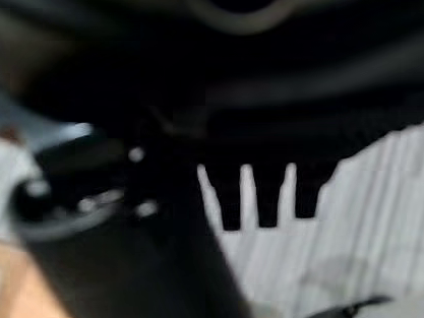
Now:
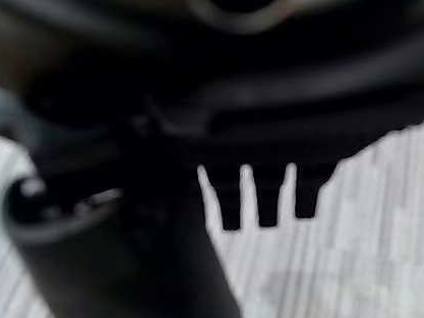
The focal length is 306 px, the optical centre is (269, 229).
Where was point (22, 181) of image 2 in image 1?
on the gripper
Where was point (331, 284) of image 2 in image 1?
[416, 213]
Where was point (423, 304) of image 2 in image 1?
out of view
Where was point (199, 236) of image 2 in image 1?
on the gripper
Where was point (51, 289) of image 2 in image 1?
on the gripper
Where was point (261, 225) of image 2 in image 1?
on the gripper
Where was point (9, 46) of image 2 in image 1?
on the gripper
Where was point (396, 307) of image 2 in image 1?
out of view
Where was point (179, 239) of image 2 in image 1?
on the gripper
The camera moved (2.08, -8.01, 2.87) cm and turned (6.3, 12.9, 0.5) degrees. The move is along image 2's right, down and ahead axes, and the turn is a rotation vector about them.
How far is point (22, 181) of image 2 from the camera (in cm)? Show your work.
In image 1: it moves with the camera, so can't triangulate
Depth ≈ 6.2 cm
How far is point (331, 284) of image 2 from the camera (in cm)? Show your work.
In image 1: (416, 213)
Lens distortion: small
Corrected for the turn = (416, 213) rotated by (-6.3, -12.9, -0.5) degrees = (338, 246)
Shift in y = 246 - 284 = -38 px
Pixels from centre = 246 - 229 = 17 px
Depth = (focal length × move down - pixels from centre × move ahead) / shift = (306 × (-8.01) - 17 × 2.87) / (-38) = (-2451.06 - 48.79) / (-38) = -2499.85 / (-38) = 65.8 cm
